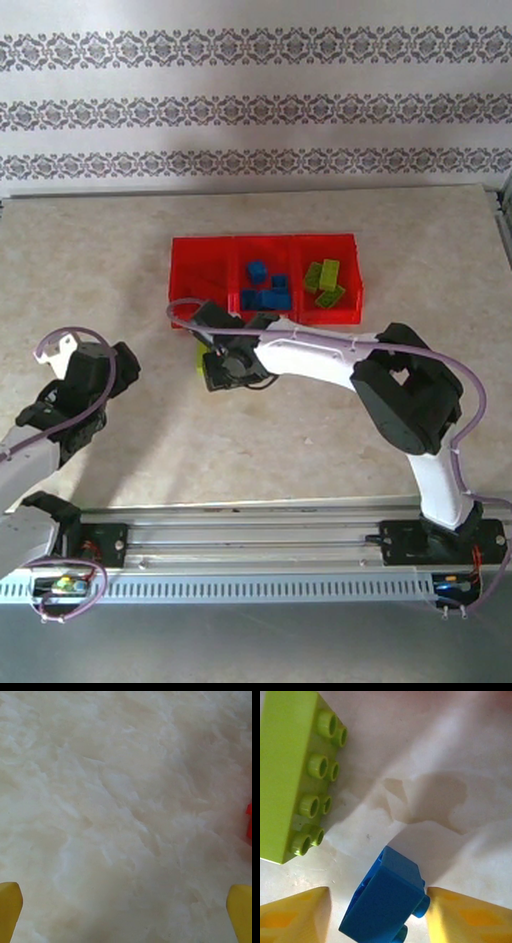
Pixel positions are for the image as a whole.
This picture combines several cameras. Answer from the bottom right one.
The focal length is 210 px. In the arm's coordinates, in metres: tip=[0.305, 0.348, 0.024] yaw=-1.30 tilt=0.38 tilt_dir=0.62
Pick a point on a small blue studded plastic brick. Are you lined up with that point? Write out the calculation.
Small blue studded plastic brick: at (385, 900)
Going straight down, the gripper lands at: (378, 897)
Error right in the picture ≈ 0.005 m
Error up in the picture ≈ 0.007 m
Picture right, in the arm's axes = (cos(yaw), sin(yaw)) = (cos(-1.30), sin(-1.30)) = (0.267, -0.964)
Picture up, in the arm's axes = (-sin(yaw), cos(yaw)) = (0.964, 0.267)
Move = error right × picture right + error up × picture up = 0.005 × (0.267, -0.964) + 0.007 × (0.964, 0.267) = (0.008, -0.003) m
Goal = tip + move = (0.305, 0.348) + (0.008, -0.003) = (0.313, 0.345) m
Length of the move = √(0.008² + (-0.003)²) = 0.009 m
Lined up (within 0.02 m)? 0.009 < 0.02, so yes
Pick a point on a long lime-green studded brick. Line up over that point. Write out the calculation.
Long lime-green studded brick: at (282, 775)
Going straight down, the gripper lands at: (378, 897)
Error right in the picture ≈ -0.032 m
Error up in the picture ≈ 0.053 m
Picture right, in the arm's axes = (cos(yaw), sin(yaw)) = (cos(-1.30), sin(-1.30)) = (0.267, -0.964)
Picture up, in the arm's axes = (-sin(yaw), cos(yaw)) = (0.964, 0.267)
Move = error right × picture right + error up × picture up = -0.032 × (0.267, -0.964) + 0.053 × (0.964, 0.267) = (0.043, 0.045) m
Goal = tip + move = (0.305, 0.348) + (0.043, 0.045) = (0.348, 0.393) m
Length of the move = √(0.043² + 0.045²) = 0.062 m
Lined up before the move (within 0.02 m)? 0.062 ≥ 0.02, so no
